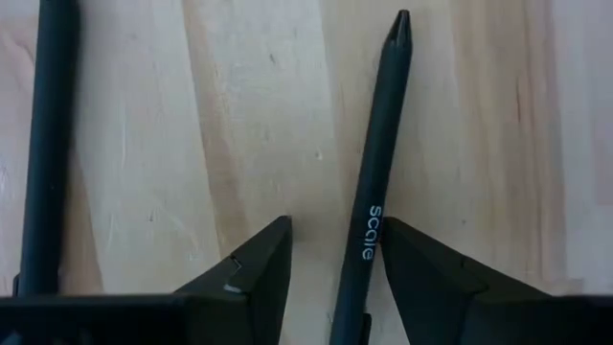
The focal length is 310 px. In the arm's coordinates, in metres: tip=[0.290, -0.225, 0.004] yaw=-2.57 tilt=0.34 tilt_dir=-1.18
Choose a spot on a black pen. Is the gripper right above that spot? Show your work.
Black pen: pixel (351, 321)
Spot straight below the gripper: (337, 228)
Offset right in the picture: about 0.006 m
Offset up in the picture: about -0.032 m
Picture right, in the arm's axes = (cos(yaw), sin(yaw)) = (cos(-2.57), sin(-2.57)) = (-0.841, -0.541)
Picture up, in the arm's axes = (-sin(yaw), cos(yaw)) = (0.541, -0.841)
Move = offset right * picture right + offset up * picture up = 0.006 * (-0.841, -0.541) + (-0.032) * (0.541, -0.841) = (-0.022, 0.024) m
Goal = tip + move = (0.290, -0.225) + (-0.022, 0.024) = (0.268, -0.201) m
Length of the move = sqrt((-0.022)^2 + 0.024^2) = 0.033 m
Lined up (within 0.02 m)? 0.033 >= 0.02, so no
